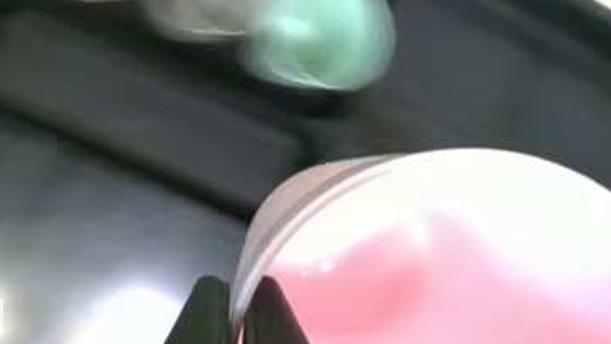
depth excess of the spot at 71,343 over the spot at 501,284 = 0.229 meters
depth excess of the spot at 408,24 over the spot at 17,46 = 0.115 meters
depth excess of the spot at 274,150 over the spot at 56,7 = 0.063 meters
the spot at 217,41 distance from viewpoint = 0.407 meters
